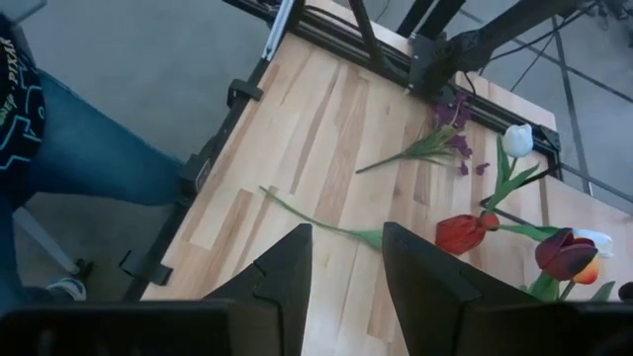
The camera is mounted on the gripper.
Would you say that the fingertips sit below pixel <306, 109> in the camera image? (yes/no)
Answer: yes
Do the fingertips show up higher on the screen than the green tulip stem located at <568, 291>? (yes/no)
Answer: yes
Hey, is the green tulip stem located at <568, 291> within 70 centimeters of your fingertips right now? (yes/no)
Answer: yes
